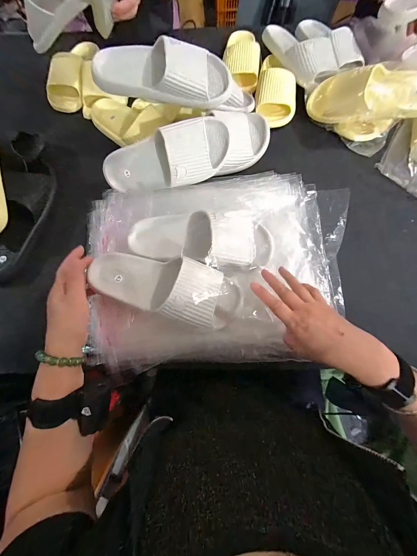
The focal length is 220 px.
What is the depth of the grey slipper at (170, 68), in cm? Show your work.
Edges: (93, 58), (232, 81)
Real size parallel to the image plane ≈ 27.3 cm
Apparent size = √((232 - 93)² + (81 - 58)²) = 141 px
Depth = focal length · real size / apparent size = 220 · 27.3 / 141 = 42.6 cm
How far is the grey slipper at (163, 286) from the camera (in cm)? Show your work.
Edges: (91, 262), (239, 307)
Real size parallel to the image plane ≈ 25.7 cm
Apparent size = √((239 - 91)² + (307 - 262)²) = 155 px
Depth = focal length · real size / apparent size = 220 · 25.7 / 155 = 36.5 cm
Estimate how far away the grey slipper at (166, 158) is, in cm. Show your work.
Edges: (103, 173), (230, 141)
Real size parallel to the image plane ≈ 25.6 cm
Apparent size = √((230 - 103)² + (173 - 141)²) = 131 px
Depth = focal length · real size / apparent size = 220 · 25.6 / 131 = 43.0 cm
